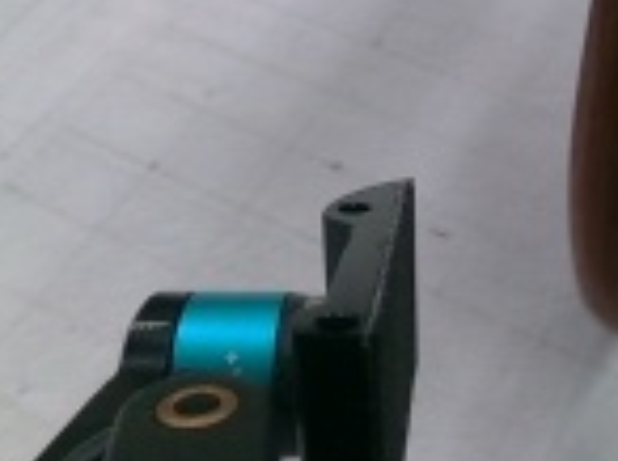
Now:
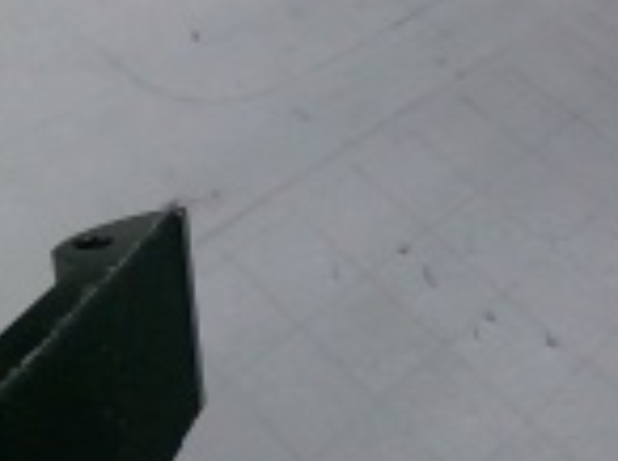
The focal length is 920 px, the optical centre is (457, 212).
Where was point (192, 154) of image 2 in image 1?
out of view
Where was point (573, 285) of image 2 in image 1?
hidden
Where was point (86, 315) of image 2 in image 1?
on the gripper
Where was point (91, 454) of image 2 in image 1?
on the gripper
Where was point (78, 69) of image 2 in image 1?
out of view
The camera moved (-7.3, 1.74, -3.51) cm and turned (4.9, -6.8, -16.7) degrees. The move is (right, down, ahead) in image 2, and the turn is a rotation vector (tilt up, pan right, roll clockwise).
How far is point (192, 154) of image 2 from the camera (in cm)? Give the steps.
Same point in image 1: out of view, so can't triangulate
Depth by eye ≈ 21.7 cm
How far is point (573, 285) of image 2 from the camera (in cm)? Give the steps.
Same point in image 1: hidden, so can't triangulate
Depth by eye ≈ 21.3 cm
